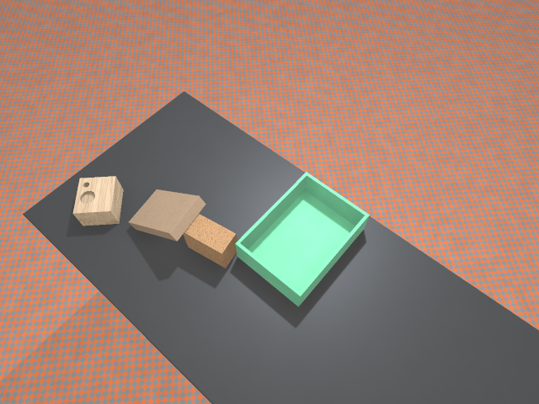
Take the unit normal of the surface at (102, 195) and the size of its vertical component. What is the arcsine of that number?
roughly 90°
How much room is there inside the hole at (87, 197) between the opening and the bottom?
roughly 0.4 inches
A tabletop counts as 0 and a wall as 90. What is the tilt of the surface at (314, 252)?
roughly 0°
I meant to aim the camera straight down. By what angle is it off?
roughly 31°
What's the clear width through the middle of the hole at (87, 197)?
roughly 1.3 inches
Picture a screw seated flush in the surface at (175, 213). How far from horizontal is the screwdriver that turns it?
roughly 59°
